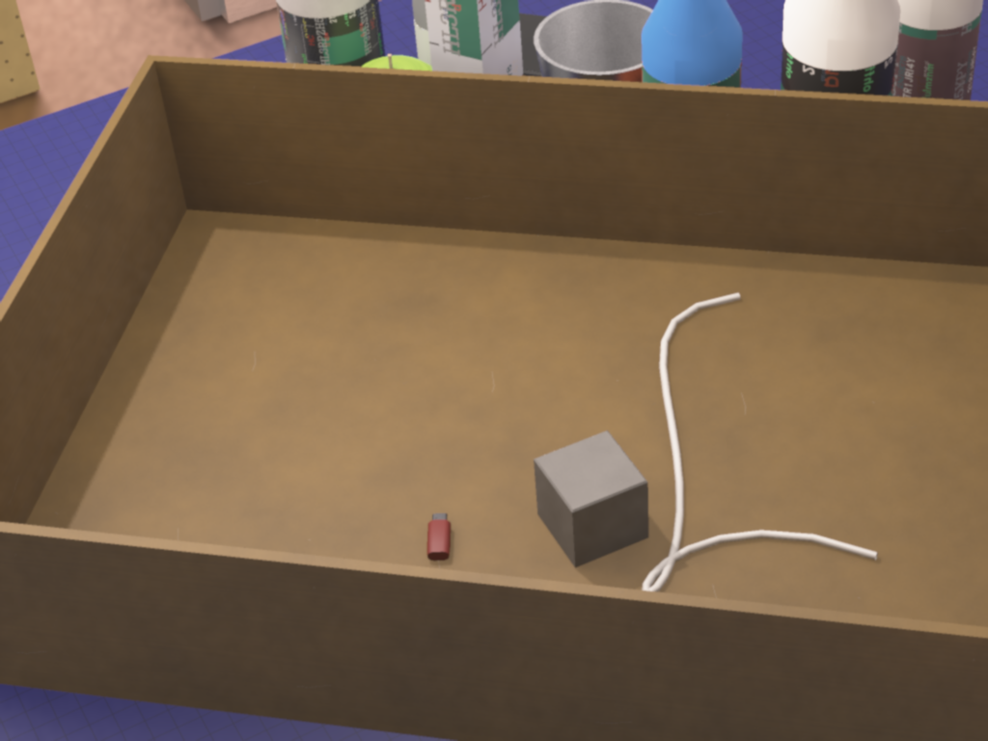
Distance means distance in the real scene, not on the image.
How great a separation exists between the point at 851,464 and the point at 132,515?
0.400 meters

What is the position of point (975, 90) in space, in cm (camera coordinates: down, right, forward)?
(-19.4, 33.3, 129.9)

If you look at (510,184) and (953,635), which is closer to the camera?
(953,635)

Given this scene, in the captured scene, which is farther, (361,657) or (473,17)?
(473,17)

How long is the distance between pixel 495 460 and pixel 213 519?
16.0 centimetres

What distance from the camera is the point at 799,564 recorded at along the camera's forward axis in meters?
0.987

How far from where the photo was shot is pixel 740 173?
1144 mm

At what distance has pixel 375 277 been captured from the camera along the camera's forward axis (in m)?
1.187

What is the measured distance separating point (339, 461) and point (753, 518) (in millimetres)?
235

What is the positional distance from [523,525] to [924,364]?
0.261m

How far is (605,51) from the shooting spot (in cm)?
126.9

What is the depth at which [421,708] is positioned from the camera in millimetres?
910

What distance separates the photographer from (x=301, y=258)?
120.6cm

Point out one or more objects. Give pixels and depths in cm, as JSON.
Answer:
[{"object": "plug", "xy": [439, 537], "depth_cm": 100.8}]

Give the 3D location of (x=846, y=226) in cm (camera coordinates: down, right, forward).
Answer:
(-8.9, 21.7, 115.5)

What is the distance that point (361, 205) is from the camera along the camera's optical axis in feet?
4.005

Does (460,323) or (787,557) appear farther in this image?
(460,323)

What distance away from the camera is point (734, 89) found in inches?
43.66
